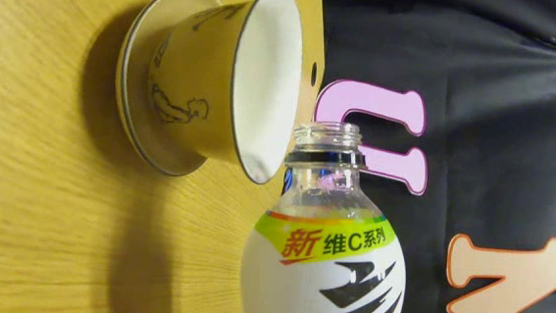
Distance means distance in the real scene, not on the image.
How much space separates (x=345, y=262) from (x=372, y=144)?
67.3 centimetres

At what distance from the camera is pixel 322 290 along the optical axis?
0.080m

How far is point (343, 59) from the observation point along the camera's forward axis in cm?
85.4

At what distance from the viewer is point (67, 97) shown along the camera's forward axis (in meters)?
0.100

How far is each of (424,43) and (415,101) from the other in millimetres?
237

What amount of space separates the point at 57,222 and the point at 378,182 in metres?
0.643

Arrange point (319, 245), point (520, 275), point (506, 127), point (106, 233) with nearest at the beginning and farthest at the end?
point (319, 245) → point (106, 233) → point (520, 275) → point (506, 127)

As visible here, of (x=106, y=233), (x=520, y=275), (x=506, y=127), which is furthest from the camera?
(x=506, y=127)

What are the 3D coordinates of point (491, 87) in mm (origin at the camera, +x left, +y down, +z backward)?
(-606, -258, -749)

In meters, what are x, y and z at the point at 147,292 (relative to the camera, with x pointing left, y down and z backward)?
(0.079, 0.085, -0.156)

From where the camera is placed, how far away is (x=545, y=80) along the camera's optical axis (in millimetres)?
738

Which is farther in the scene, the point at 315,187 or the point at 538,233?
the point at 538,233

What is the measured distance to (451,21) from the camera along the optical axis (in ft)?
2.434

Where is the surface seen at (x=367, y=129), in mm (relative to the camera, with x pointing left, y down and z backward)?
(-215, -80, -745)

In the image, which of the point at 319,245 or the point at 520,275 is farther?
the point at 520,275

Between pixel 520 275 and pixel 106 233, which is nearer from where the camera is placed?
pixel 106 233

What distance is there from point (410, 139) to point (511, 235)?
1.166 ft

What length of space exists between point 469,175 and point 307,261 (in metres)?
0.698

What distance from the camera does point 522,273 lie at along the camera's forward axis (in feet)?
1.600

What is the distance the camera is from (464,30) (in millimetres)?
757

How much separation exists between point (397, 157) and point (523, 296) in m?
0.472

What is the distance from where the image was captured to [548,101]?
69.9 centimetres

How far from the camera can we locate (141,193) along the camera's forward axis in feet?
0.511
